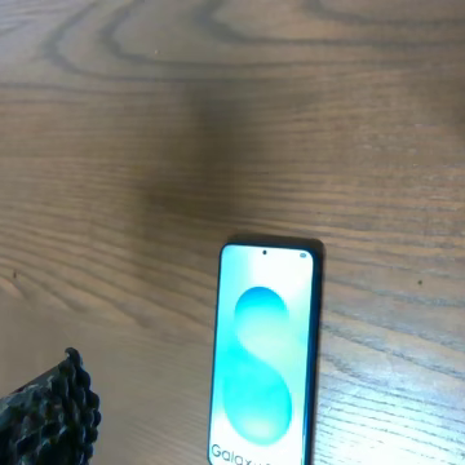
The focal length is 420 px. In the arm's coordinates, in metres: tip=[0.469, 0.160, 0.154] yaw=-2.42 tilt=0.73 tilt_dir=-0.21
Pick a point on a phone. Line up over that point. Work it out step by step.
Phone: pixel (270, 277)
Where the gripper would land: (419, 326)
Error right in the image ~ -0.090 m
Error up in the image ~ 0.028 m
Image right, in the arm's axes = (cos(yaw), sin(yaw)) = (cos(-2.42), sin(-2.42)) = (-0.751, -0.661)
Image up, in the arm's axes = (-sin(yaw), cos(yaw)) = (0.661, -0.751)
Move = error right * image right + error up * image up = -0.090 * (-0.751, -0.661) + 0.028 * (0.661, -0.751) = (0.086, 0.038) m
Target = tip + move = (0.469, 0.160) + (0.086, 0.038) = (0.555, 0.198) m
Length of the move = sqrt(0.086**2 + 0.038**2) = 0.094 m
Lined up already (within 0.02 m)? 0.094 >= 0.02, so no
